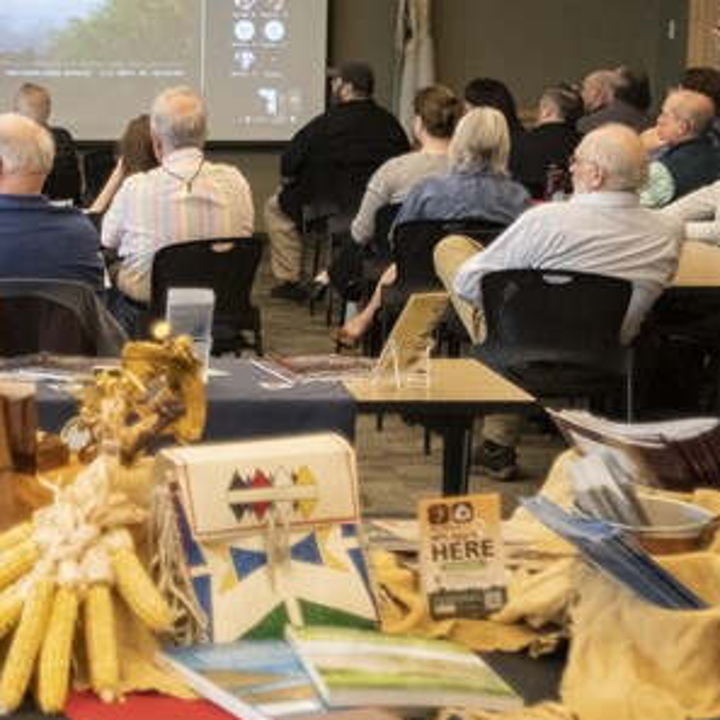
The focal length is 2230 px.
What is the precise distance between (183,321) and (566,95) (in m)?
6.29

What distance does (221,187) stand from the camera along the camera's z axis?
7016 mm

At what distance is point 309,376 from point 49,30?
36.8 ft

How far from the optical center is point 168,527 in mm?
2445

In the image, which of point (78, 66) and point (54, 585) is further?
point (78, 66)

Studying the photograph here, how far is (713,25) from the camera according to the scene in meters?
14.8

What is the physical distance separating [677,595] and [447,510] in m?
0.36

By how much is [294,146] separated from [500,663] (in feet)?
28.4

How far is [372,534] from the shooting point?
9.71ft

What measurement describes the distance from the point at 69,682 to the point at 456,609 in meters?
0.51

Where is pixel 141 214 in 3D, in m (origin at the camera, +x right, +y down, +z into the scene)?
(-0.68, -0.45, 7.01)

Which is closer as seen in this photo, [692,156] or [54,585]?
[54,585]

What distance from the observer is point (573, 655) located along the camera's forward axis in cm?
241

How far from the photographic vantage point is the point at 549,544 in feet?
9.43

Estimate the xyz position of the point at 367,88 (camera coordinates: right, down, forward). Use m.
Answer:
(0.04, -1.32, 11.01)

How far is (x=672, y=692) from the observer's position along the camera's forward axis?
229cm

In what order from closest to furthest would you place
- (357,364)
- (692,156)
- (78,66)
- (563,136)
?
(357,364), (692,156), (563,136), (78,66)

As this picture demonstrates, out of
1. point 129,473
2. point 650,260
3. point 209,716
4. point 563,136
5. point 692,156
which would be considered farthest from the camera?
point 563,136

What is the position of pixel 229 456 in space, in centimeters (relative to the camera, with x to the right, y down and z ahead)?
(-14, 11, 246)

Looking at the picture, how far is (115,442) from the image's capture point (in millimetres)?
2662

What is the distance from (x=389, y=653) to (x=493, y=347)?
4121mm

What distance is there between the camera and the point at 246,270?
23.1 feet

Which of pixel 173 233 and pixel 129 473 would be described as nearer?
pixel 129 473
